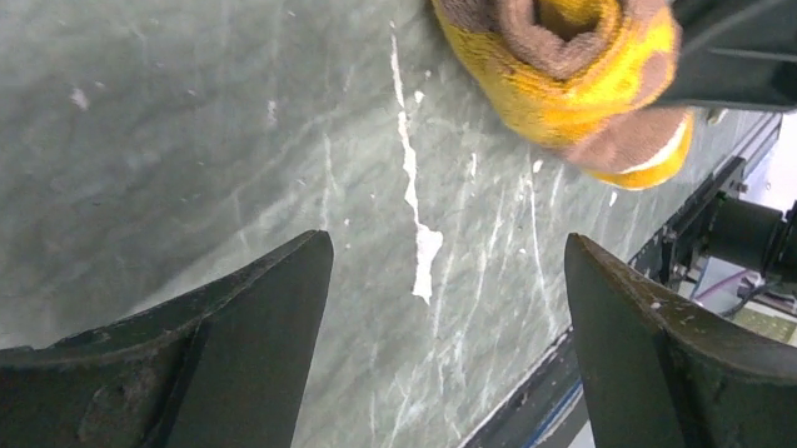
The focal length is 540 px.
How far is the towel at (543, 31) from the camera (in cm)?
17.5
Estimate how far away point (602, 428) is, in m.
0.105
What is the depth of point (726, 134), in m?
0.536
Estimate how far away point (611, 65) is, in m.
0.159
